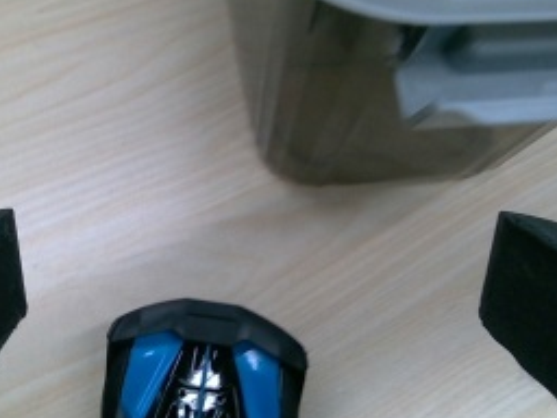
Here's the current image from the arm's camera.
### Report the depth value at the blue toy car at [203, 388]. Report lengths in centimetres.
14.9 centimetres

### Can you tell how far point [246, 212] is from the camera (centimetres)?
21.9 centimetres

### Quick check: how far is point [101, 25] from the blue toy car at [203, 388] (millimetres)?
208 millimetres

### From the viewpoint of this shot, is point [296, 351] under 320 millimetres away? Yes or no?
yes

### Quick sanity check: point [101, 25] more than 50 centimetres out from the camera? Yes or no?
no

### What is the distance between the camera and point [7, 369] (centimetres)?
17.0 centimetres

